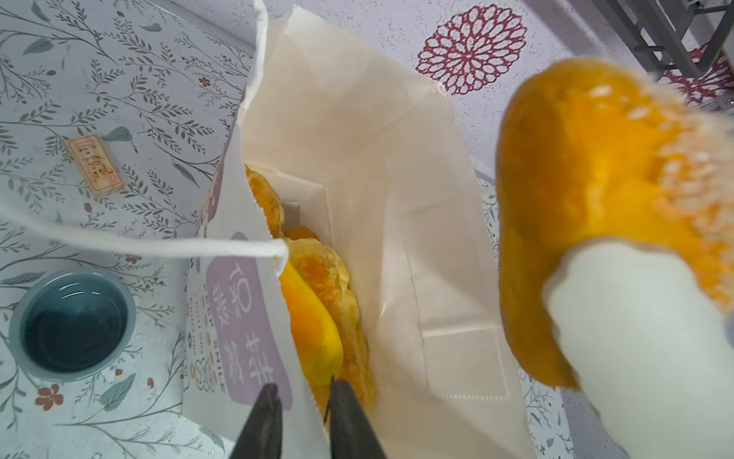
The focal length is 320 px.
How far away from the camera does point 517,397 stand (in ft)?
0.57

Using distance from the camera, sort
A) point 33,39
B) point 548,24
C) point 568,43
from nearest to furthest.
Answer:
point 33,39 < point 548,24 < point 568,43

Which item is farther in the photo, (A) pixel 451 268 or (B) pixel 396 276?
(B) pixel 396 276

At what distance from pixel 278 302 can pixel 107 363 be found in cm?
20.0

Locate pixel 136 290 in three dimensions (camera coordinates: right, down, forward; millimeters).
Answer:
(-233, 58, 286)

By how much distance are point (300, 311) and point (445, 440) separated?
0.341ft

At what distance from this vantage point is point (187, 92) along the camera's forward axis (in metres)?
0.38

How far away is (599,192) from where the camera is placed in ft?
0.32

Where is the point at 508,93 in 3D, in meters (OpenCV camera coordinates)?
(0.266, -0.249, 0.665)

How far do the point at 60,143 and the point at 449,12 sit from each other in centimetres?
54.4

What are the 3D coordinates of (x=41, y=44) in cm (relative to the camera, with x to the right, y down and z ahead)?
(-35.5, -19.1, 28.3)

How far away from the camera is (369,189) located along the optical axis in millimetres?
258

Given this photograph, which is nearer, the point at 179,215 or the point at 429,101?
the point at 429,101

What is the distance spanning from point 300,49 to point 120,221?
26.8 centimetres

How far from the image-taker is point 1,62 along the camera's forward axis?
255mm

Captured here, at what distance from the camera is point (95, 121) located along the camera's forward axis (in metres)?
0.30

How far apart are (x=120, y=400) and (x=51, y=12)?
0.41 m

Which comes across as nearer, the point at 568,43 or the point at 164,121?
the point at 164,121

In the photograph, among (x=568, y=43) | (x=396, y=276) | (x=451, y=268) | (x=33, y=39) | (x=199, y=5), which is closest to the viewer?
(x=451, y=268)

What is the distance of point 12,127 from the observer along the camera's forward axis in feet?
0.82

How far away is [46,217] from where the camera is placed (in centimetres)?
25.1

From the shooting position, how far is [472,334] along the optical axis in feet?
0.64

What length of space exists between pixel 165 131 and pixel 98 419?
288 mm
